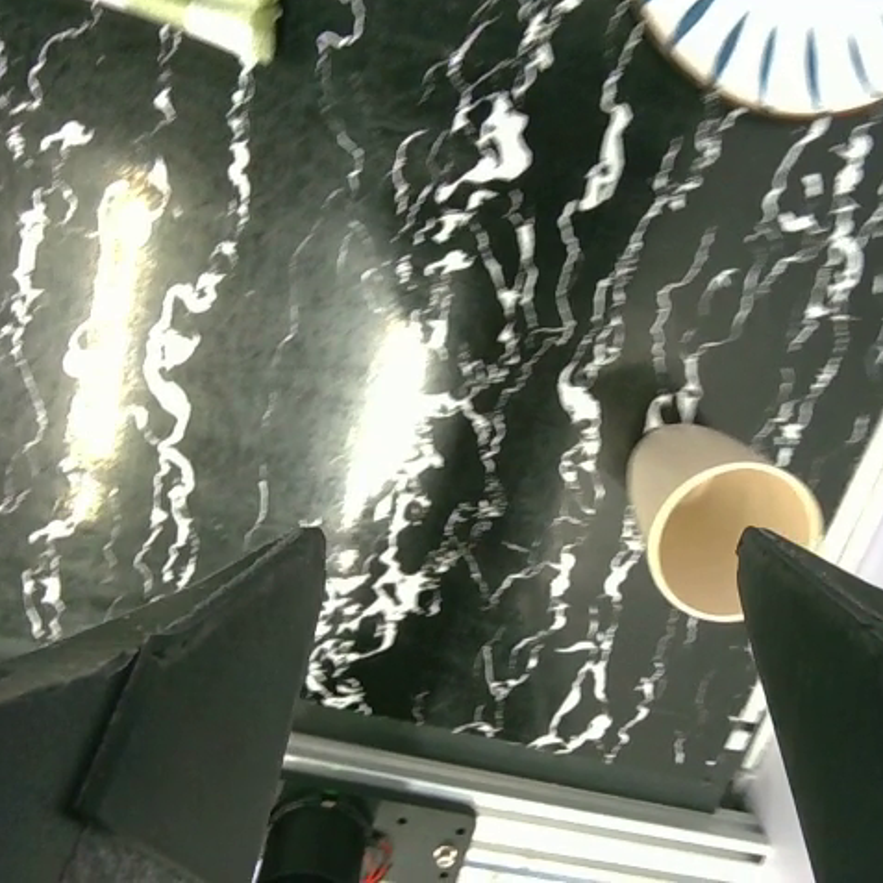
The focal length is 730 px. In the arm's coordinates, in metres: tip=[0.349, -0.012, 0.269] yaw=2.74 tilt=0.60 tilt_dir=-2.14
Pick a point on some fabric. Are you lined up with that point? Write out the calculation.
Fabric: at (236, 23)
Going straight down, the gripper lands at: (482, 352)
Offset right in the image ≈ -0.103 m
Offset up in the image ≈ 0.152 m
Image right, in the arm's axes = (cos(yaw), sin(yaw)) = (cos(2.74), sin(2.74)) = (-0.920, 0.391)
Image up, in the arm's axes = (-sin(yaw), cos(yaw)) = (-0.391, -0.920)
Move = offset right · image right + offset up · image up = -0.103 · (-0.920, 0.391) + 0.152 · (-0.391, -0.920) = (0.035, -0.180) m
Target = tip + move = (0.349, -0.012) + (0.035, -0.180) = (0.384, -0.192) m
Length of the move = √(0.035² + (-0.180)²) = 0.183 m
Lined up (within 0.02 m)? 0.183 ≥ 0.02, so no
